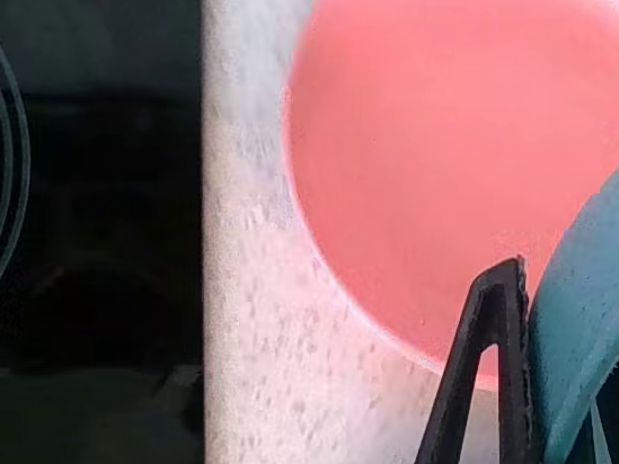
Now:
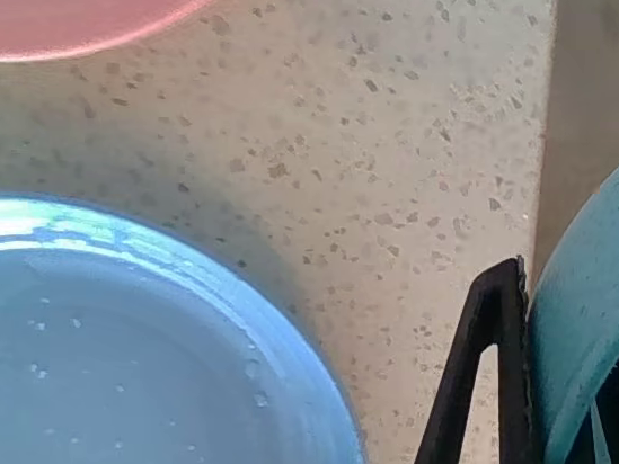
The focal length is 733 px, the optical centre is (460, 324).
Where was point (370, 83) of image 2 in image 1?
out of view
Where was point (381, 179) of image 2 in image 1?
out of view
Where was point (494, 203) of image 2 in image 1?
out of view
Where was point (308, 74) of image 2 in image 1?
out of view
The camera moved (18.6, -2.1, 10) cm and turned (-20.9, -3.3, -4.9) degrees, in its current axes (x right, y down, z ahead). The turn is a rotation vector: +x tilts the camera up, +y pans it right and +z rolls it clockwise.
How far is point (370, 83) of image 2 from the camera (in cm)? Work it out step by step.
Match in image 1: out of view, so can't triangulate
Estimated depth ≈ 23.1 cm
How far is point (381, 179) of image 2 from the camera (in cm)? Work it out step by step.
Match in image 1: out of view, so can't triangulate
Estimated depth ≈ 24.2 cm
